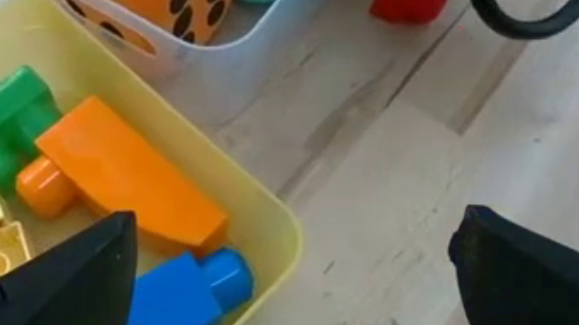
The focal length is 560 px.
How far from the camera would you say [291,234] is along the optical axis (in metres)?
0.236

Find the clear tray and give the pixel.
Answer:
[205, 59]

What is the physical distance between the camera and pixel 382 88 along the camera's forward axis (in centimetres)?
33.4

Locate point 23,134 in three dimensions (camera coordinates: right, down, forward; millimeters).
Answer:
(-133, -14, 266)

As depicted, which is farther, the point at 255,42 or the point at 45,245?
the point at 45,245

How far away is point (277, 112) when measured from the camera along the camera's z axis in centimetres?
31.8

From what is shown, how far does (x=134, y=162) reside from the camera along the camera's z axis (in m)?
0.259

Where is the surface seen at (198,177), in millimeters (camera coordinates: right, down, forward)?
(-43, 7, 257)

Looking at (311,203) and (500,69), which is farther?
(500,69)

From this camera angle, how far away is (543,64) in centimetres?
35.6

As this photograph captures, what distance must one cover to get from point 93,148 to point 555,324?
0.223 meters

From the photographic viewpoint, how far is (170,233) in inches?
9.73

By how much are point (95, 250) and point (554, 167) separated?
0.976 ft

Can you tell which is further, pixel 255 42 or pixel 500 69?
pixel 500 69

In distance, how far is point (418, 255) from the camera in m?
0.290

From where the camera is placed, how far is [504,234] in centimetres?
9.4

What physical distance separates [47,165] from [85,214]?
0.108 ft

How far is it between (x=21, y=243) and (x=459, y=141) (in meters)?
0.236
